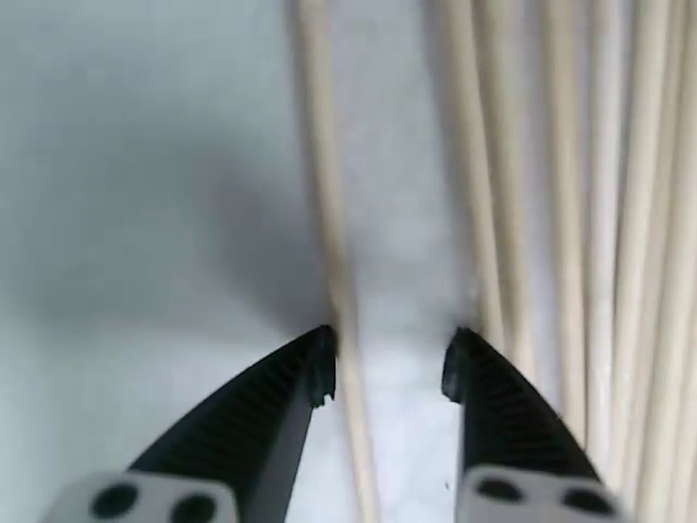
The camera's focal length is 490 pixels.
> If I drew a straight line from the spot at pixel 211,68 to the spot at pixel 290,344, how long would it be in cm? Format: JSON
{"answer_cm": 6.5}
> camera to the spot at pixel 283,410 distance pls
Use cm. Format: JSON
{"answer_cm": 9.7}
> Does the spot at pixel 521,185 appear deeper in the image than the spot at pixel 342,414? Format: JSON
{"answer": false}
> What depth does the camera see the spot at pixel 290,344 at in cm? Format: JSON
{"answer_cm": 11.7}
> distance camera the spot at pixel 211,68
Use cm. Format: JSON
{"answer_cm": 10.8}
